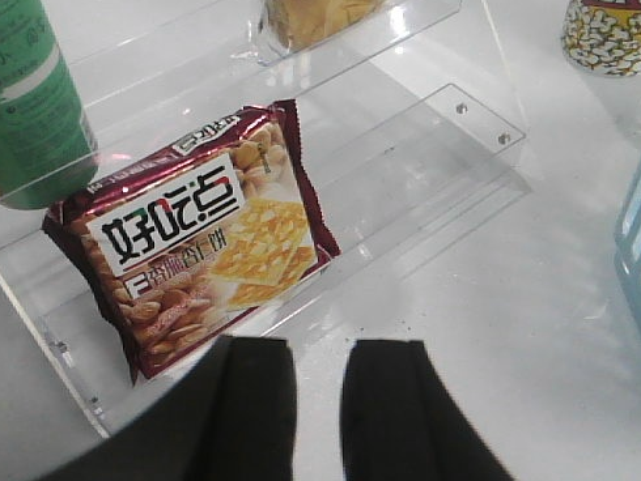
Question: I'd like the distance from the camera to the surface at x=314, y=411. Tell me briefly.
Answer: It's 37.6 centimeters away.

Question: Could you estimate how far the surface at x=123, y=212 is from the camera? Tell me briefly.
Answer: The depth is 31.3 centimeters.

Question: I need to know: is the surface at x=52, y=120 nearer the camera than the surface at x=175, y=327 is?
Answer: yes

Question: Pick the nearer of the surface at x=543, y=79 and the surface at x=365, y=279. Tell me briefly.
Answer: The surface at x=365, y=279, by the look of it.

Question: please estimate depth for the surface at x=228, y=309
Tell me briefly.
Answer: I'd say 37.8 centimeters.

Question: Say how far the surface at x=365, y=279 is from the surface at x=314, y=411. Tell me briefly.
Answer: Straight line: 9.8 centimeters.

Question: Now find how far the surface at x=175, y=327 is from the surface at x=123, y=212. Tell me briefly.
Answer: Roughly 7.9 centimeters in a straight line.

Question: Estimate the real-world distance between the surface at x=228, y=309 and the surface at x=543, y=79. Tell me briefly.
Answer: Close to 35.1 centimeters.

